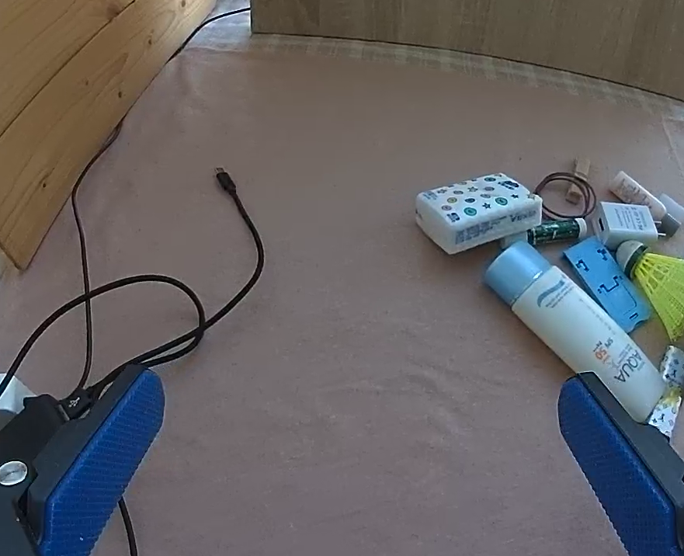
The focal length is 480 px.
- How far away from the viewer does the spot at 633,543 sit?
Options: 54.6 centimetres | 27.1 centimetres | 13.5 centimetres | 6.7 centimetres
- 6.7 centimetres
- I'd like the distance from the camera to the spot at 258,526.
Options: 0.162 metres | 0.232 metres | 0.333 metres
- 0.232 metres
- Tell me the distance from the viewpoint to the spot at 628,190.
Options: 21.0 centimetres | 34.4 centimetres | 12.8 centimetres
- 34.4 centimetres
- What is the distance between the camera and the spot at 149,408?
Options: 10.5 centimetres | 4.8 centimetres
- 10.5 centimetres
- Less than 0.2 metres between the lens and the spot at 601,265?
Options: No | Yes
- No
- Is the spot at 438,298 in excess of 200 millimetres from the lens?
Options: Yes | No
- Yes
